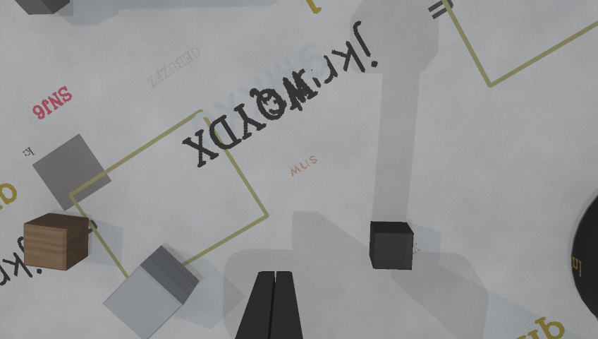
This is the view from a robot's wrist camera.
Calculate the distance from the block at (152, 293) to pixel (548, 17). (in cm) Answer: 20.0 centimeters
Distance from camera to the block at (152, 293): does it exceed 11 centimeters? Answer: yes
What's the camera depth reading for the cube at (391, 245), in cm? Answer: 17.4 centimeters
